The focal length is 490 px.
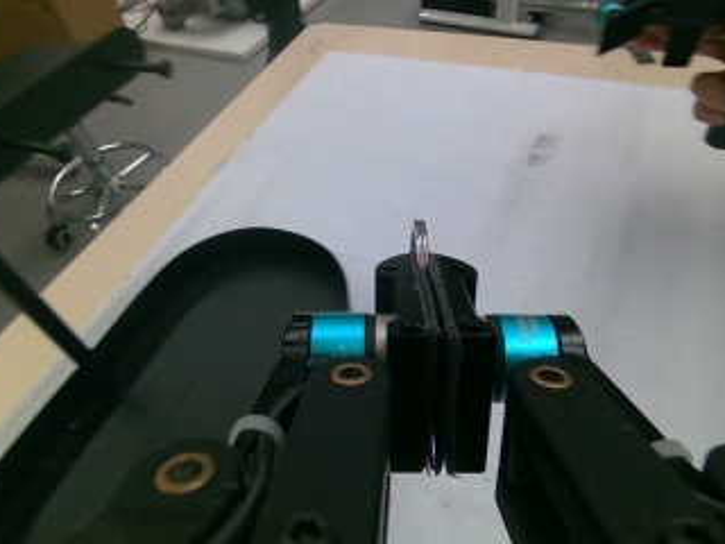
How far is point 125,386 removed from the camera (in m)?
0.338

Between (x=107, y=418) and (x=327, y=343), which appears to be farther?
(x=107, y=418)

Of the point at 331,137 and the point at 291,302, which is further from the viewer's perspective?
the point at 331,137

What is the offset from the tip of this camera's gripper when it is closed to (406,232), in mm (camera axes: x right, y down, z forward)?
(25, -41, 300)

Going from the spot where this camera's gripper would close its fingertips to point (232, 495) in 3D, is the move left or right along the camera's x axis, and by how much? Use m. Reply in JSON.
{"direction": "left", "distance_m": 0.027}

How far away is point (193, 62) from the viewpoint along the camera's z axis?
2046 millimetres

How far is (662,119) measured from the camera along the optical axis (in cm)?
48.0

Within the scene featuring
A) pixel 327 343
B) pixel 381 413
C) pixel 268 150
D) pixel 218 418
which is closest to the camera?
pixel 381 413

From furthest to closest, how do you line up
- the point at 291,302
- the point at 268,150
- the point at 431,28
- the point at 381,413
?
the point at 431,28 → the point at 268,150 → the point at 291,302 → the point at 381,413

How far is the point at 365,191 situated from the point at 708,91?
0.873ft

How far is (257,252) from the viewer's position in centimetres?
40.5

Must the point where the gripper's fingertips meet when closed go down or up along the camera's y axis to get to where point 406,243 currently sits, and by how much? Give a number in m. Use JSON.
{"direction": "up", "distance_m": 0.031}

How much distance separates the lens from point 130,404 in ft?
1.082

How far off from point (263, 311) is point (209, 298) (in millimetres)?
47

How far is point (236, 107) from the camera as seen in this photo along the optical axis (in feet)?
1.878

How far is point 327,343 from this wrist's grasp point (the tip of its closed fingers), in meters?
0.032

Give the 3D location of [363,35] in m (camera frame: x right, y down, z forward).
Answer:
(0.002, -0.326, 0.675)

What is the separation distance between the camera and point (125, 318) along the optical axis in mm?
345

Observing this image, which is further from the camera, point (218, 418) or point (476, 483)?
point (218, 418)

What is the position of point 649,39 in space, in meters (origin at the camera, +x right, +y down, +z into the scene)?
(0.187, -0.151, 0.313)

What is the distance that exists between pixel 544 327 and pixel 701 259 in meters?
0.358

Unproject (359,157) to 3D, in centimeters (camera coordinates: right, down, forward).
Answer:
(-0.3, -11.3, 48.5)

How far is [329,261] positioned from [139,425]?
0.549ft

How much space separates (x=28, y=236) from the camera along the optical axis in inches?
58.34

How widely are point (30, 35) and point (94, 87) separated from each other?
6.608 ft

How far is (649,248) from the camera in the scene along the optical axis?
37.6 cm

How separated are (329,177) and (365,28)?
34.2 centimetres
